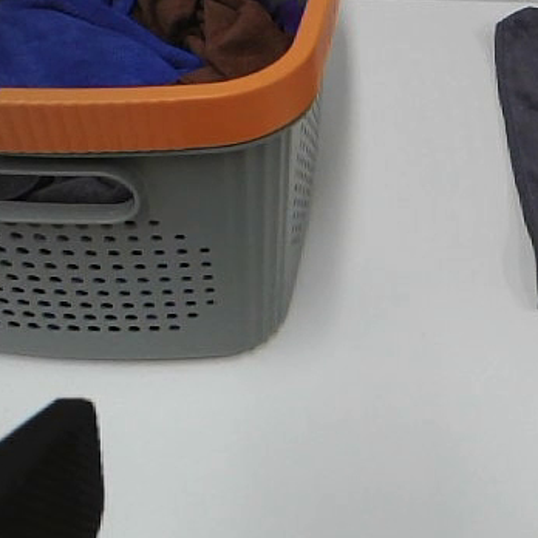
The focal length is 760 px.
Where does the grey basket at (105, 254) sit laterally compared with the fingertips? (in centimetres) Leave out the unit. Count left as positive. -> 10
